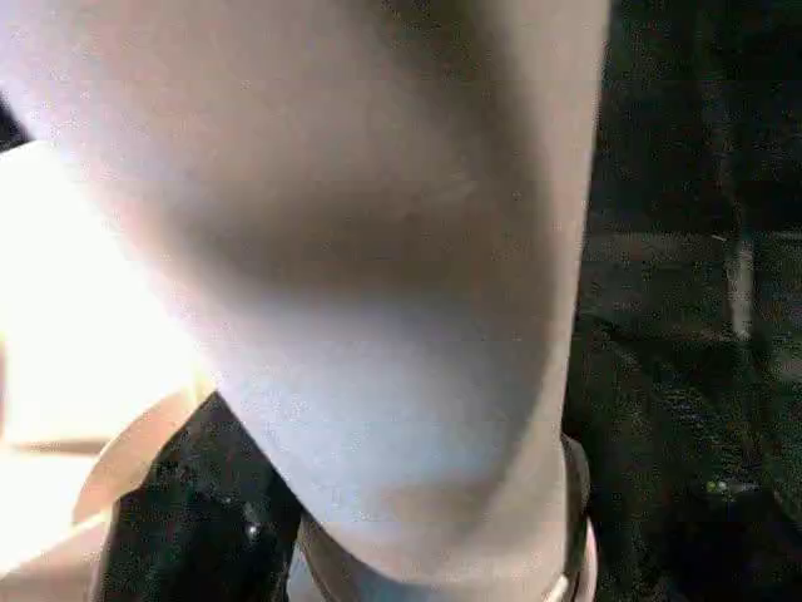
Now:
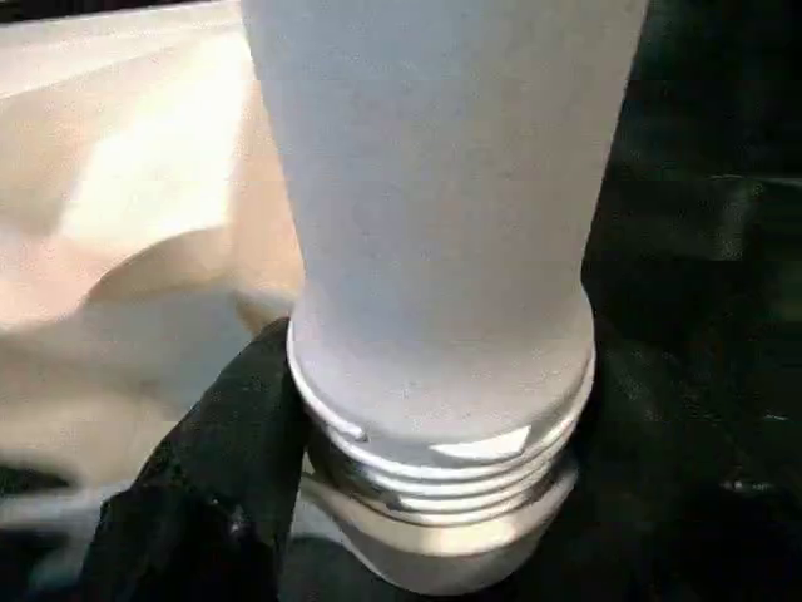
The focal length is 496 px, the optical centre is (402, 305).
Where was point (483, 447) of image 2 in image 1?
out of view
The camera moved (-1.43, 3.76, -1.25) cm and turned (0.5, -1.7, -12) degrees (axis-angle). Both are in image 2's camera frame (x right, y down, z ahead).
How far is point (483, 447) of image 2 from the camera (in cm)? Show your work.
Match in image 1: out of view, so can't triangulate
Estimated depth ≈ 7.3 cm
